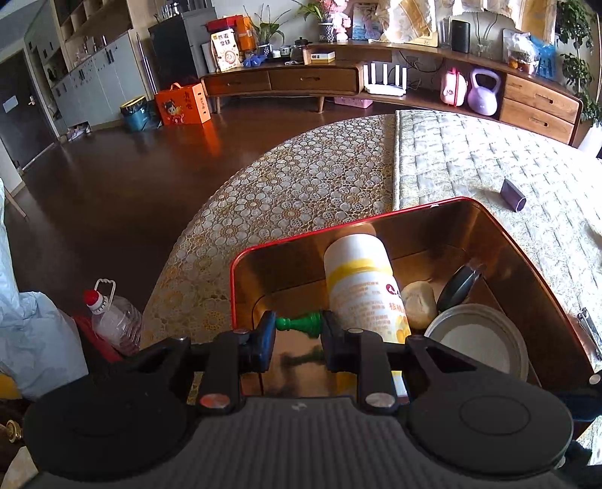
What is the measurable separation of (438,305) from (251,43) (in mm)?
2216

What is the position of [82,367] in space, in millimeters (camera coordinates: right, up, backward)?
(-532, -289, -501)

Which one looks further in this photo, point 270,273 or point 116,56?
point 116,56

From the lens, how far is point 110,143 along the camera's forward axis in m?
2.162

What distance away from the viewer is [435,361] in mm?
78

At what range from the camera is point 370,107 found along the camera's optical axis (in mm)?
1666

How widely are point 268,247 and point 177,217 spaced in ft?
3.722

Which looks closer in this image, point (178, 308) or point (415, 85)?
point (178, 308)

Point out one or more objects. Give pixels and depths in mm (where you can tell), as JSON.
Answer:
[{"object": "green chess pawn", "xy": [299, 322]}, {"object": "dark-capped jar", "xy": [301, 51], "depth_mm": 1398}, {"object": "red tin box", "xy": [340, 230], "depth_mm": 179}, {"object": "nail clipper", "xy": [589, 327]}, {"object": "plastic water jug", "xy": [113, 316]}, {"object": "round metal lid", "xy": [478, 339], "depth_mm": 143}]

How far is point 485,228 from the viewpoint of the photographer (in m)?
0.172

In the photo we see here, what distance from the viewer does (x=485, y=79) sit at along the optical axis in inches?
42.26

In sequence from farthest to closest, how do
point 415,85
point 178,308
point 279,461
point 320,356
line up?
point 415,85 → point 178,308 → point 320,356 → point 279,461

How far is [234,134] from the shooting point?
1656 millimetres

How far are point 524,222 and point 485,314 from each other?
0.172m

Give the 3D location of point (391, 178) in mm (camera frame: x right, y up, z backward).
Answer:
(111, 87, -316)

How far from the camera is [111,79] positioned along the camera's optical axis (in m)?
2.018

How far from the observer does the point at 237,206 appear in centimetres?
31.4

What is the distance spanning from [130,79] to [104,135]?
0.843m
